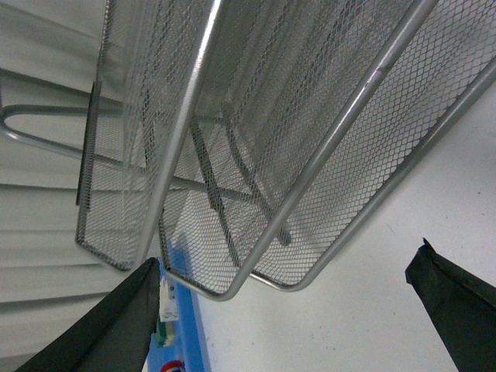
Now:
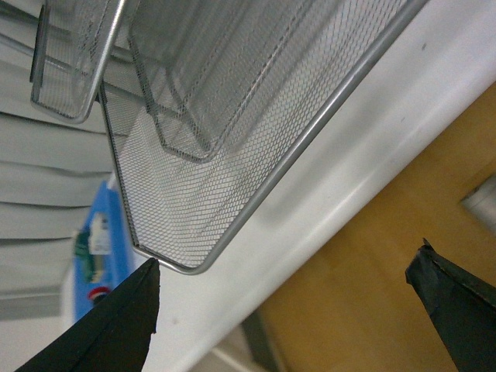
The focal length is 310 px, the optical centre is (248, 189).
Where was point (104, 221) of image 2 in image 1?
[171, 289]
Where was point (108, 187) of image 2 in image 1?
[173, 245]
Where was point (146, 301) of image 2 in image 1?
on the gripper
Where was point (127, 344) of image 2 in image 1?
on the gripper
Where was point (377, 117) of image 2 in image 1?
out of view
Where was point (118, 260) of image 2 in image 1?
[188, 338]
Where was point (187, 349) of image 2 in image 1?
out of view
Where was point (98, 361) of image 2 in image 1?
on the gripper
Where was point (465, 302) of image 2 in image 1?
on the gripper
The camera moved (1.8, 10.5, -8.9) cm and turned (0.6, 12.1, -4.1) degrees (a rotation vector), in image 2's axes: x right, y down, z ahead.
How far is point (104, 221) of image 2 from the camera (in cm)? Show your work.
Match in image 1: (171, 289)
Lens distortion: small
Without the rotation = (171, 289) rotated by (-0.6, -12.1, 4.1) degrees = (88, 292)
Shift in y = 292 − 221 = 71 px
Pixels from centre = 292 − 189 = 103 px
Depth = (focal length × move down − pixels from centre × move ahead) / shift = (310 × 10.5 − 103 × (-8.9)) / 71 = (3255 − (-916.7)) / 71 = 4171.7 / 71 = 58.8 cm
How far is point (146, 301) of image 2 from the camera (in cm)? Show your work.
Match in image 1: it moves with the camera, so can't triangulate
Depth ≈ 8.8 cm
